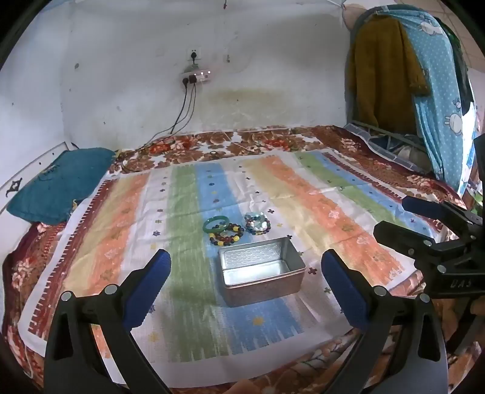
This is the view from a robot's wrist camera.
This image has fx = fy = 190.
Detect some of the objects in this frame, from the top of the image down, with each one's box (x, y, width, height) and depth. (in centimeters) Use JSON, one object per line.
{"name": "white power strip", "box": [181, 69, 31, 13], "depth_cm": 86.6}
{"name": "multicolored beaded bracelet", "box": [244, 212, 27, 23], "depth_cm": 49.3}
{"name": "green bangle", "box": [202, 215, 27, 19], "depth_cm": 47.6}
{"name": "multicolored beaded bracelet", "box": [209, 223, 35, 23], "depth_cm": 45.0}
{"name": "silver metal box", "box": [218, 237, 88, 70], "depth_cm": 36.0}

